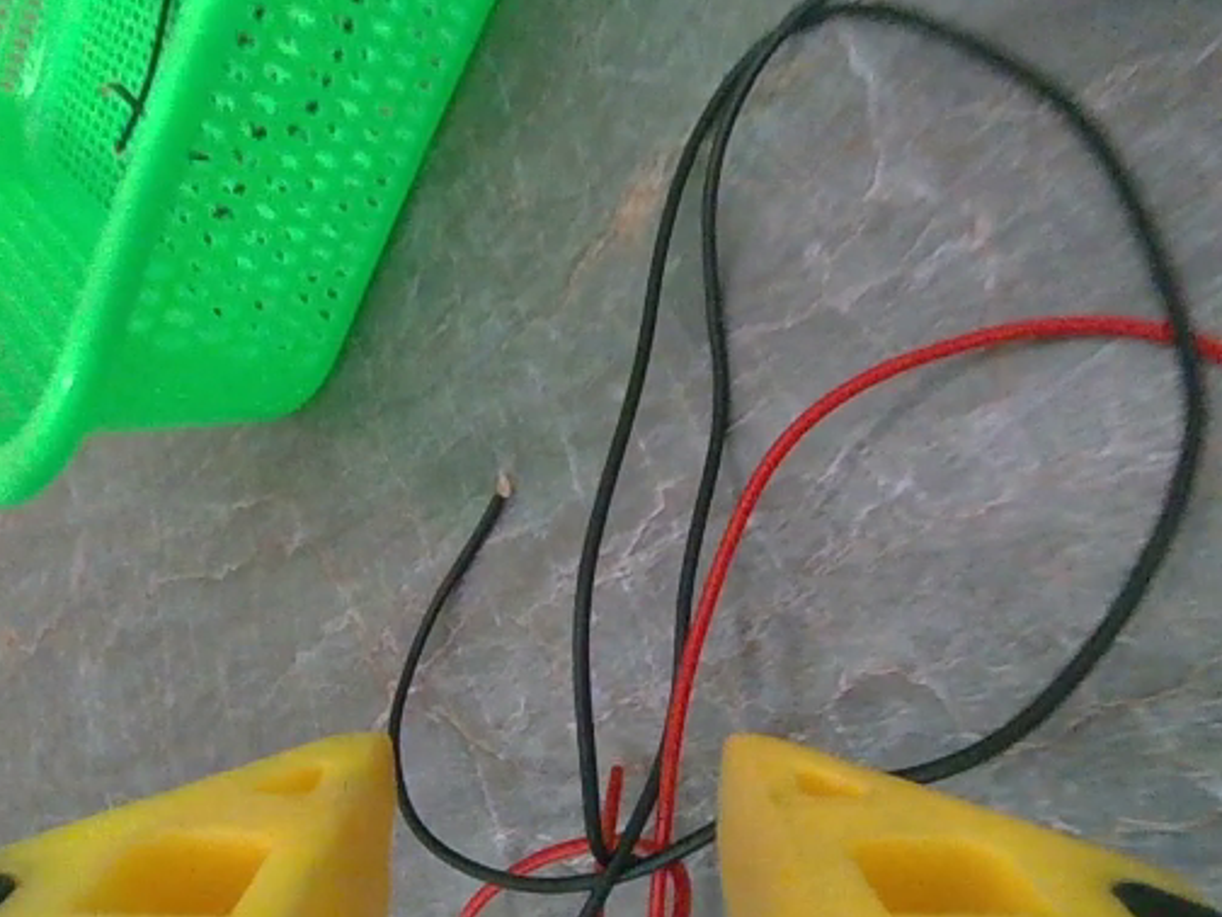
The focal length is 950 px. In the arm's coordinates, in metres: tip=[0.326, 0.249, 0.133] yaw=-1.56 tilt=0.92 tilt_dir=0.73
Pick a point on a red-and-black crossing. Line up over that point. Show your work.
Red-and-black crossing: at (619, 864)
Where the gripper would land: (956, 696)
Error right in the image ≈ -0.071 m
Error up in the image ≈ -0.039 m
Image right, in the arm's axes = (cos(yaw), sin(yaw)) = (cos(-1.56), sin(-1.56)) = (0.011, -1.000)
Image up, in the arm's axes = (-sin(yaw), cos(yaw)) = (1.000, 0.011)
Move = error right × image right + error up × image up = -0.071 × (0.011, -1.000) + (-0.039) × (1.000, 0.011) = (-0.040, 0.071) m
New position = tip + move = (0.326, 0.249) + (-0.040, 0.071) = (0.286, 0.320) m
Distance to move = √((-0.040)² + 0.071²) = 0.081 m
Lined up to begin with (within 0.02 m)? 0.081 ≥ 0.02, so no
